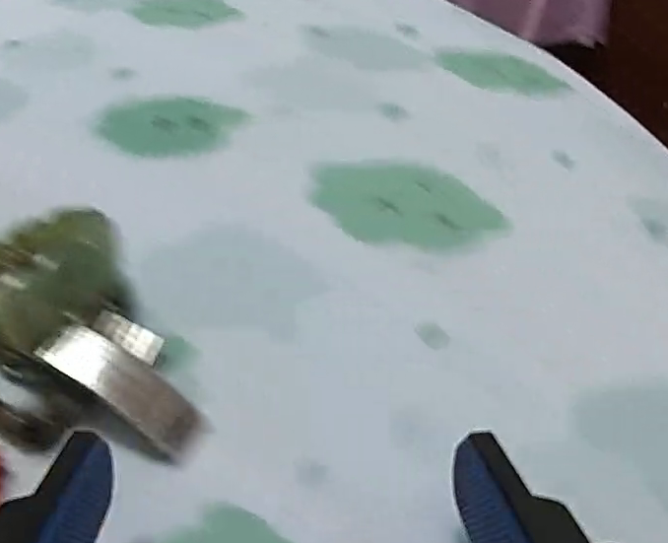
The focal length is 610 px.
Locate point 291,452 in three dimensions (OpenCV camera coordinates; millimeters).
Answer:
(-10, 46, 148)

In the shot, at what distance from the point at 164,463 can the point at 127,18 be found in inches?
10.72

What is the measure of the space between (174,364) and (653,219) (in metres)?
0.18

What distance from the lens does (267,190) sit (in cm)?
21.8

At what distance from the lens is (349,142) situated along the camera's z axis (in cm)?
24.0

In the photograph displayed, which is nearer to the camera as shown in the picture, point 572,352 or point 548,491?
point 548,491

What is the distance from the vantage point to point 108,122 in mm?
245

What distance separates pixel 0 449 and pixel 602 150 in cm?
25.5

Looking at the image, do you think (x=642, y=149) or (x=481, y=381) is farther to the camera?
(x=642, y=149)

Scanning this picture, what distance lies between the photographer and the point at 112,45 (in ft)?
0.96

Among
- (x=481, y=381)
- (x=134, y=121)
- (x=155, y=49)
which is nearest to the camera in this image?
(x=481, y=381)

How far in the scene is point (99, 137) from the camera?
0.24 m

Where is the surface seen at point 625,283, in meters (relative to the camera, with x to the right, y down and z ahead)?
(0.100, 0.004, 0.191)

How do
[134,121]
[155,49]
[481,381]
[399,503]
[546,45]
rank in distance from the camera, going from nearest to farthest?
[399,503], [481,381], [134,121], [155,49], [546,45]

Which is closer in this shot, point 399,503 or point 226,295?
point 399,503

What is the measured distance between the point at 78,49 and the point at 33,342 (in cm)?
21.4

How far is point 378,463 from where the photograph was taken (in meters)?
0.15

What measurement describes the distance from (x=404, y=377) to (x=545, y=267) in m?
0.07

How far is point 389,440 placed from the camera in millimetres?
152

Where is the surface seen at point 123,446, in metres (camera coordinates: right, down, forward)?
(-0.054, 0.045, 0.145)

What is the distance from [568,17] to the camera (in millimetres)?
1281

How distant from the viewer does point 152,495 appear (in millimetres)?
137

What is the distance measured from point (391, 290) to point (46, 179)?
0.14 m
